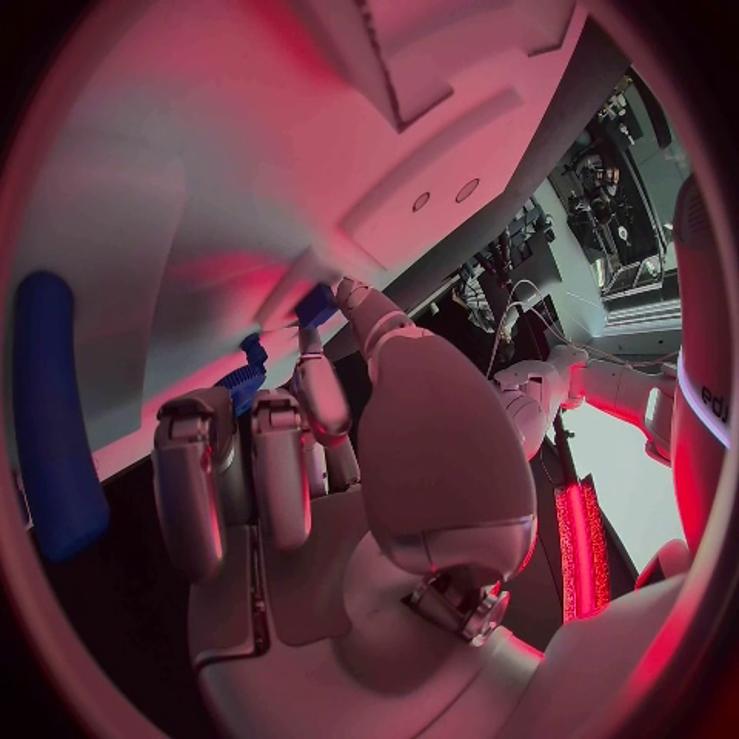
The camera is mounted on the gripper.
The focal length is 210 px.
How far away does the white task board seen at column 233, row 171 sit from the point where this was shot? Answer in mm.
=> It's about 40 millimeters away.
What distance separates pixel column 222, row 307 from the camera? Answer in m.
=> Depth: 0.081 meters.
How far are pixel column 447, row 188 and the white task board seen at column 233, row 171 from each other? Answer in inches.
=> Looks like 4.5 inches.
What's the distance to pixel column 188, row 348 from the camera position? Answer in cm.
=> 8.3 centimeters, roughly.
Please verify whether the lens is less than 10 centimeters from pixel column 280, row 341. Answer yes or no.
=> no
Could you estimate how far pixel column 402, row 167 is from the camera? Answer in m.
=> Pixel column 402, row 167 sits about 0.078 meters away.
